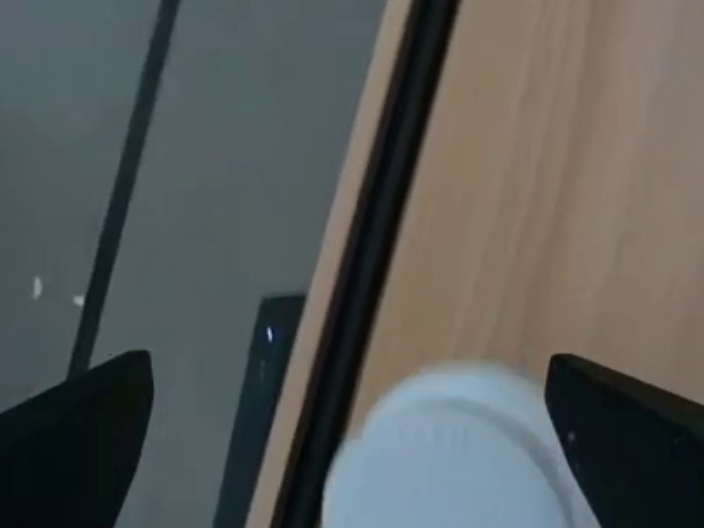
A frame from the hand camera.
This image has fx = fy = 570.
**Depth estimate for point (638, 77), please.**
231 millimetres

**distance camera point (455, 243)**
249 millimetres

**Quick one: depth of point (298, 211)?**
1261 millimetres

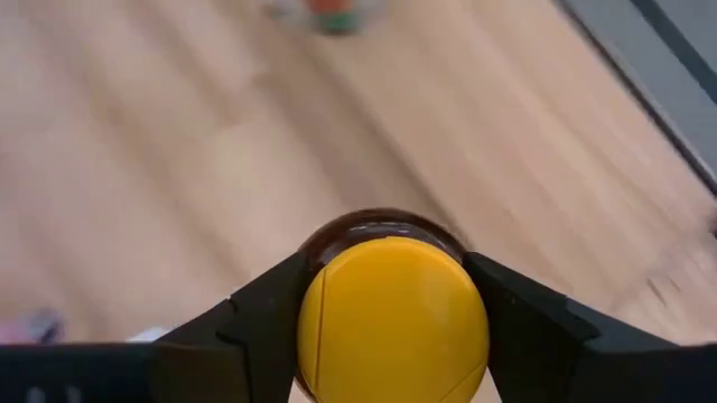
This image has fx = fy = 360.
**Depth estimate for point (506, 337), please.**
81 millimetres

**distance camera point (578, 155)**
307 millimetres

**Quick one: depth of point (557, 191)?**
304 millimetres

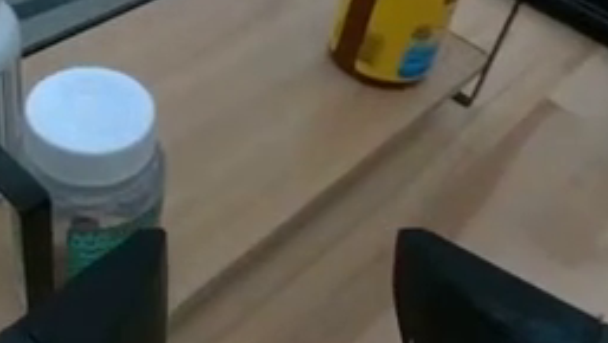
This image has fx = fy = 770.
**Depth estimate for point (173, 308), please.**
371 millimetres

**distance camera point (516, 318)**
81 millimetres

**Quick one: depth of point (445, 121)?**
592 millimetres

